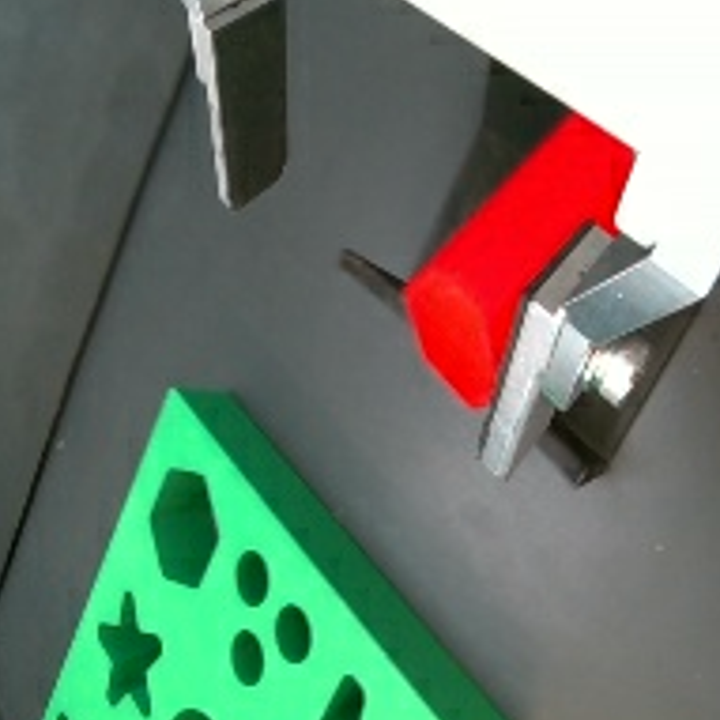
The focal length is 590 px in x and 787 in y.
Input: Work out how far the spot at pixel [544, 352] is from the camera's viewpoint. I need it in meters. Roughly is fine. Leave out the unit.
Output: 0.11
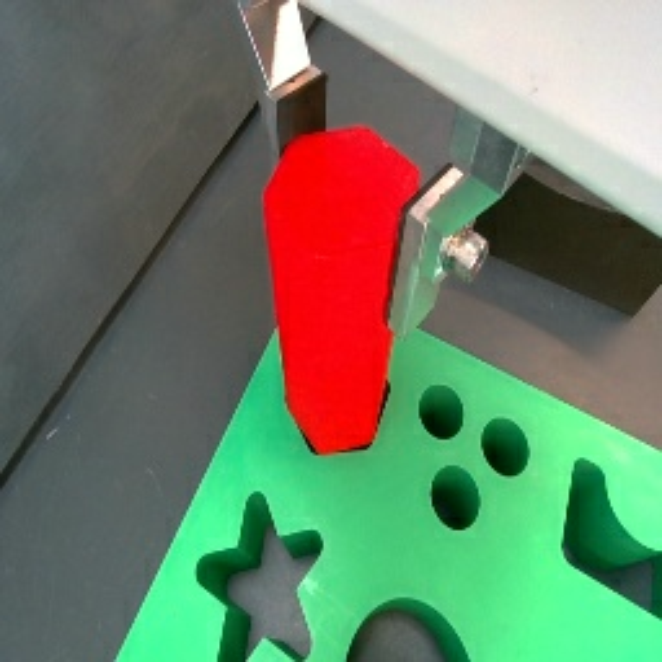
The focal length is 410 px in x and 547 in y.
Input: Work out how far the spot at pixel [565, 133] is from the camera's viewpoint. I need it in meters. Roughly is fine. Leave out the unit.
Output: 0.06
